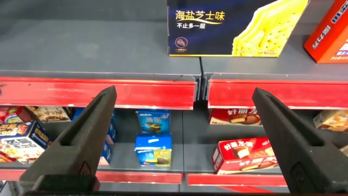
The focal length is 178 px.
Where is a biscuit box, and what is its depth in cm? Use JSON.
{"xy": [234, 27], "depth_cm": 21.5}
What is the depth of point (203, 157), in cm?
56.0
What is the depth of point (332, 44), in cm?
21.7
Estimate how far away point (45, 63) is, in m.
0.246
